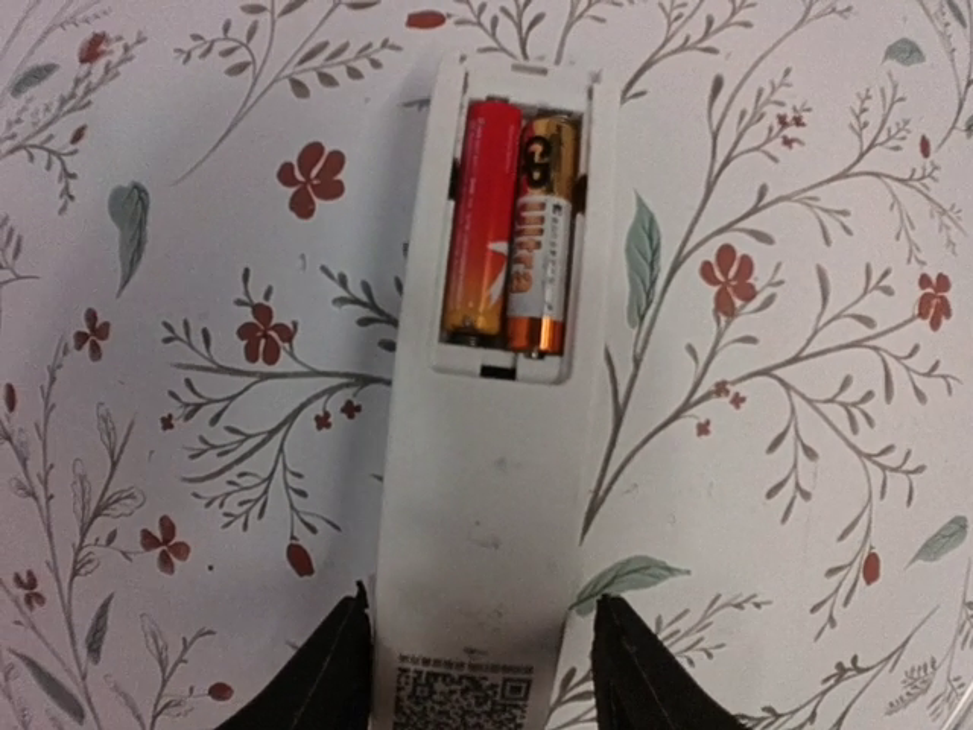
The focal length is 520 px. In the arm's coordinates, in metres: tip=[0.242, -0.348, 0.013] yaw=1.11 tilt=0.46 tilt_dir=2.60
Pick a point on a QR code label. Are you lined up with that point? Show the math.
QR code label: at (434, 700)
Where the gripper would land: (483, 620)
Error right in the image ≈ -0.010 m
Error up in the image ≈ -0.012 m
Image right, in the arm's axes = (cos(yaw), sin(yaw)) = (cos(1.11), sin(1.11)) = (0.445, 0.896)
Image up, in the arm's axes = (-sin(yaw), cos(yaw)) = (-0.896, 0.445)
Move = error right · image right + error up · image up = -0.010 · (0.445, 0.896) + (-0.012) · (-0.896, 0.445) = (0.006, -0.014) m
New position = tip + move = (0.242, -0.348) + (0.006, -0.014) = (0.248, -0.362) m
Distance to move = √(0.006² + (-0.014)²) = 0.015 m
Lined up (within 0.02 m)? 0.015 < 0.02, so yes
